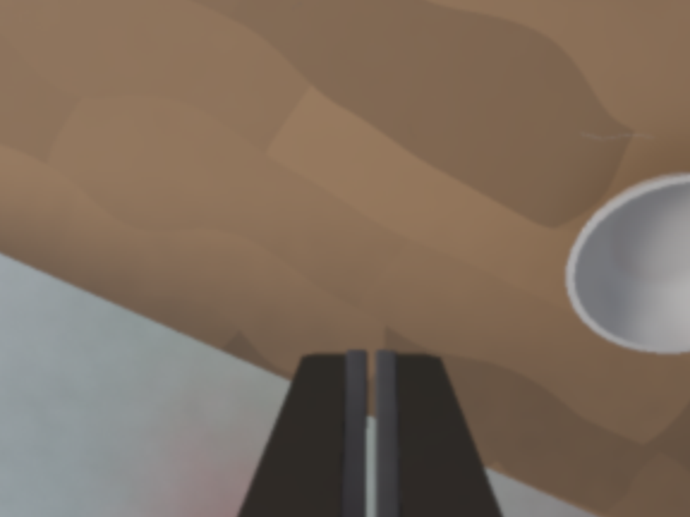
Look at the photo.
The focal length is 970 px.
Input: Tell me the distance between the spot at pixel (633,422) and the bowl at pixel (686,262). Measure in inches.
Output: 4.1 inches.
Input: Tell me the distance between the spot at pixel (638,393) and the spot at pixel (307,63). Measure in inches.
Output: 8.9 inches.
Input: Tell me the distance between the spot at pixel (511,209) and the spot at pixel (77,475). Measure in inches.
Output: 49.6 inches.
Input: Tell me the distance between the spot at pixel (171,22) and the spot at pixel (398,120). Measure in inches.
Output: 3.6 inches.
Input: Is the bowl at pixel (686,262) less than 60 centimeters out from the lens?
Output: Yes.
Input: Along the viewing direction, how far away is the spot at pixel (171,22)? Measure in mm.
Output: 347 millimeters.
